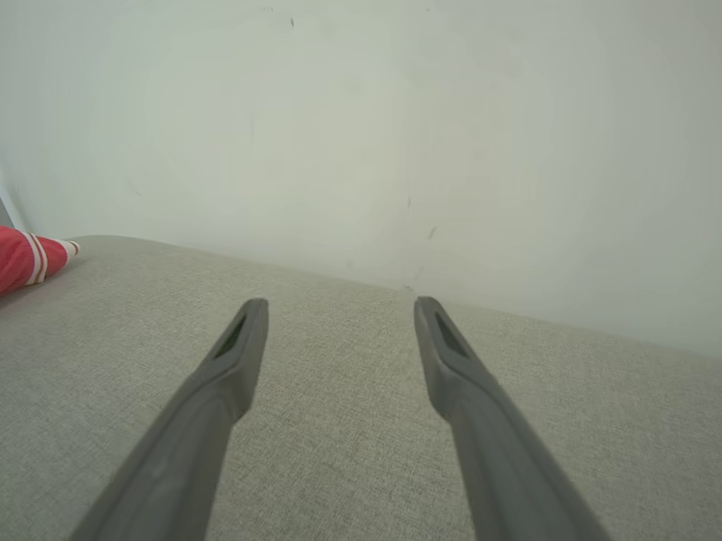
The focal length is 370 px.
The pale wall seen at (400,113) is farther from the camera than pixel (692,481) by 250mm.
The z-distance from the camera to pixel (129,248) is 429mm.
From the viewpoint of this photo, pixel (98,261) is 395mm away.
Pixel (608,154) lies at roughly 359mm from the camera.
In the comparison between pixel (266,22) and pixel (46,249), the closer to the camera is pixel (46,249).
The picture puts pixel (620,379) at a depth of 235mm.
